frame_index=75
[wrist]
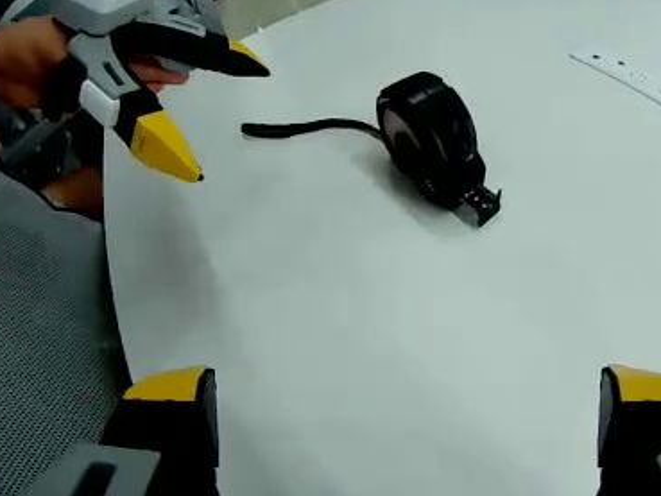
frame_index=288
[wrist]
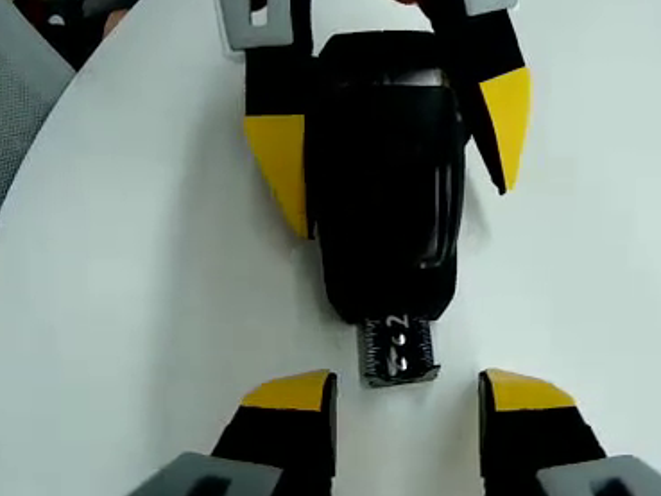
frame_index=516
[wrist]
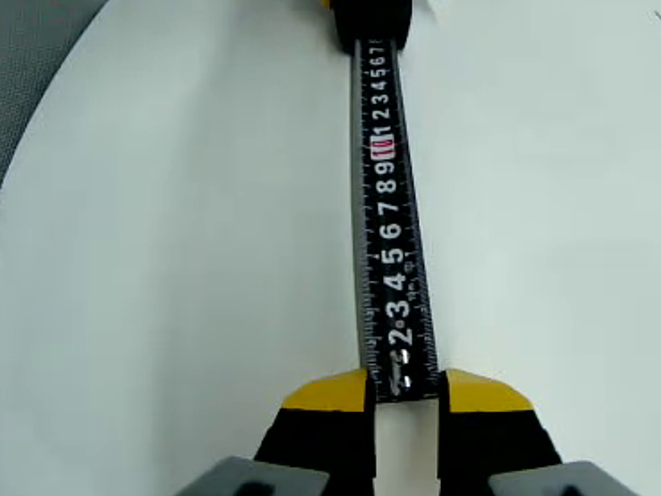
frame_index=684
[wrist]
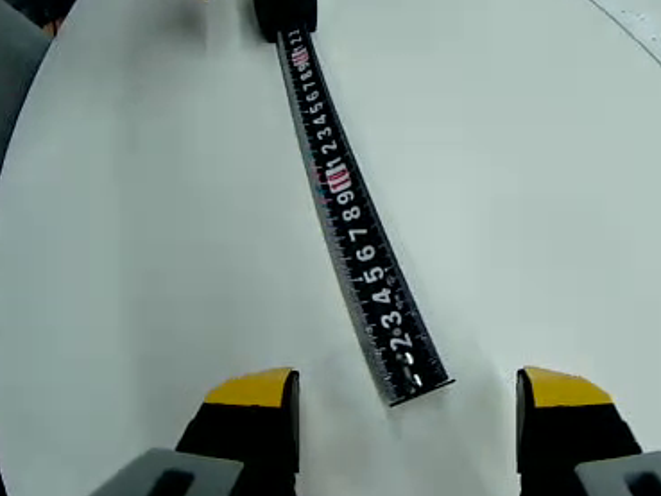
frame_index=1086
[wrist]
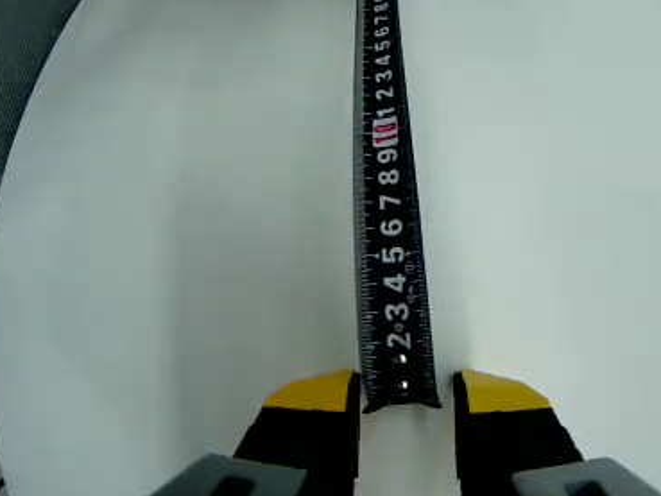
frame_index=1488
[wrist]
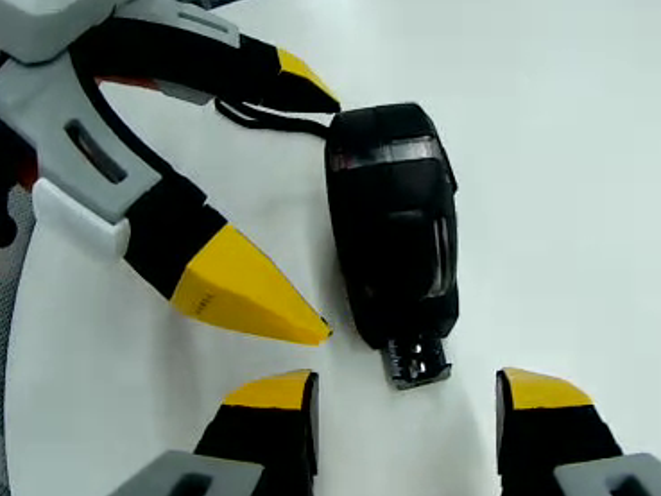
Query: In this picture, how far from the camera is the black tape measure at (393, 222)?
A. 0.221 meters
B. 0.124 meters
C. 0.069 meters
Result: B. 0.124 meters
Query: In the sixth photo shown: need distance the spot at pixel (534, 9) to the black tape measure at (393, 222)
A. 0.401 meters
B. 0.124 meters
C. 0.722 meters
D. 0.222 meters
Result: A. 0.401 meters
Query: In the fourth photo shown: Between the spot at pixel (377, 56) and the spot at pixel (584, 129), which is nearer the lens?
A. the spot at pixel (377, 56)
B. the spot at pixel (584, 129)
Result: B. the spot at pixel (584, 129)
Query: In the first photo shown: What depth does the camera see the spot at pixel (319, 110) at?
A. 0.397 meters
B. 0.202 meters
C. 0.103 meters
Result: A. 0.397 meters
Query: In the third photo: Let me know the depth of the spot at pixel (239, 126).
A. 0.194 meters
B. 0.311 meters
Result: A. 0.194 meters
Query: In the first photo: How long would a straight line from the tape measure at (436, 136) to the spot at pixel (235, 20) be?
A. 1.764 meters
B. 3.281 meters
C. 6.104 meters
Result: B. 3.281 meters
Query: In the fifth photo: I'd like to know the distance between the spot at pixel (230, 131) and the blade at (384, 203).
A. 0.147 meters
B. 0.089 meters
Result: B. 0.089 meters
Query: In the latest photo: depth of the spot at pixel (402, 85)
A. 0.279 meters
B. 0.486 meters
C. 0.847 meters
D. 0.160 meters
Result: A. 0.279 meters
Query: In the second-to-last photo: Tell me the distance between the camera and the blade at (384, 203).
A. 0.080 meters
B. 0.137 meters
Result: B. 0.137 meters
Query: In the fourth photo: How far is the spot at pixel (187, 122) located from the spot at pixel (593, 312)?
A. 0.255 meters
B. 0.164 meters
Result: A. 0.255 meters
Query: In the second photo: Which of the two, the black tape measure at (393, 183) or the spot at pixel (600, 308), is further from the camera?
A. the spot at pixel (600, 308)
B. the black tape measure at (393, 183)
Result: A. the spot at pixel (600, 308)
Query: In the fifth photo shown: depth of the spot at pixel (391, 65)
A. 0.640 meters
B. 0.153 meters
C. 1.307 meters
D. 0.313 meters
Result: B. 0.153 meters
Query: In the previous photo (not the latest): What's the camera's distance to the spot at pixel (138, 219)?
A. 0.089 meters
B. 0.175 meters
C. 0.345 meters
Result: B. 0.175 meters
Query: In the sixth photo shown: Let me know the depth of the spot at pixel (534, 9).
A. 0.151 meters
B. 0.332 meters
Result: B. 0.332 meters
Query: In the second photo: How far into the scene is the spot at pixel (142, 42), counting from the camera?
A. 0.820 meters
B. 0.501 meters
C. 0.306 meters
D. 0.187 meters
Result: C. 0.306 meters
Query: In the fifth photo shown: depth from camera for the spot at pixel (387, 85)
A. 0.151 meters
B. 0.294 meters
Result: A. 0.151 meters
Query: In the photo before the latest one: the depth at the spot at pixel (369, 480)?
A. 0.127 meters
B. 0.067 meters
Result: A. 0.127 meters
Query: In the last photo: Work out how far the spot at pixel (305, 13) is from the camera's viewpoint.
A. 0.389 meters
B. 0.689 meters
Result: A. 0.389 meters
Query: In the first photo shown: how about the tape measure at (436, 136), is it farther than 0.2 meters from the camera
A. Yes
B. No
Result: A. Yes
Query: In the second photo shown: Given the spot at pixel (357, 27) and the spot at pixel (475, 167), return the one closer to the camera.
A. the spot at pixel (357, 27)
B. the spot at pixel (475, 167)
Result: B. the spot at pixel (475, 167)
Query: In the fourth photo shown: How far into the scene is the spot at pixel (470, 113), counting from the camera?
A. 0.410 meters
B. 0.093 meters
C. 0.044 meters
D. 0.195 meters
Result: D. 0.195 meters
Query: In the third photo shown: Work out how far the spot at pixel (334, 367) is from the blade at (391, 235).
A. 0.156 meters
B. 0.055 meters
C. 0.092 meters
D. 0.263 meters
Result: B. 0.055 meters
